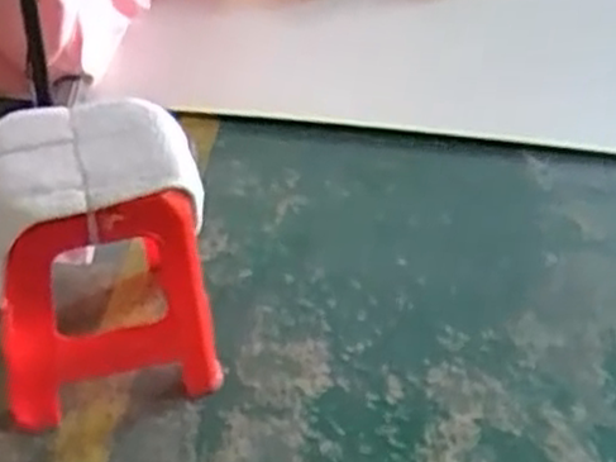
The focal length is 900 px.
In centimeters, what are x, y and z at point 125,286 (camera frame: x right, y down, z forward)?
(-36.8, 11.3, 186.7)

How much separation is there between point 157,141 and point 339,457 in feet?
2.05

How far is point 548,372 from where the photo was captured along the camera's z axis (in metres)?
1.77

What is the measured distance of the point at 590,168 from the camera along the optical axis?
2.24 metres

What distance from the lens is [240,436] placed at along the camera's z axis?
1620 mm

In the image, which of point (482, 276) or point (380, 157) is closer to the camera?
point (482, 276)

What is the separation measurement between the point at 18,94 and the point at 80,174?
949 millimetres

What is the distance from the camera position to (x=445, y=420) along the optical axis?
1653 mm

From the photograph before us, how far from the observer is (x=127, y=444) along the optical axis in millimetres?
1609

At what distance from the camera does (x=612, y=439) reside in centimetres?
167.7

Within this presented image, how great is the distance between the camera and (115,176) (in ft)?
4.77

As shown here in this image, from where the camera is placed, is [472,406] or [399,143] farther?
[399,143]

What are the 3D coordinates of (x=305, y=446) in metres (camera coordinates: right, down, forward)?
(-0.004, 0.377, 1.594)

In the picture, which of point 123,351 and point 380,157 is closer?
point 123,351

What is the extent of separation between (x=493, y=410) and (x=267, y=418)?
417 mm

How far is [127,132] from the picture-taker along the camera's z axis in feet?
4.95

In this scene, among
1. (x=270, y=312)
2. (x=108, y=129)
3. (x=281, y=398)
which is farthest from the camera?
(x=270, y=312)

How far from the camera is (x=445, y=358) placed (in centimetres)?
178.1

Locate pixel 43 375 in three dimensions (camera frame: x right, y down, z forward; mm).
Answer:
(-442, 242, 1553)

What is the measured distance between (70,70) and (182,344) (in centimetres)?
109.7

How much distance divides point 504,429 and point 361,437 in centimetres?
26.2

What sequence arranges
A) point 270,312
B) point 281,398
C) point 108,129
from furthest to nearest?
point 270,312, point 281,398, point 108,129

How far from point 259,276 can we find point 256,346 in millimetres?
253
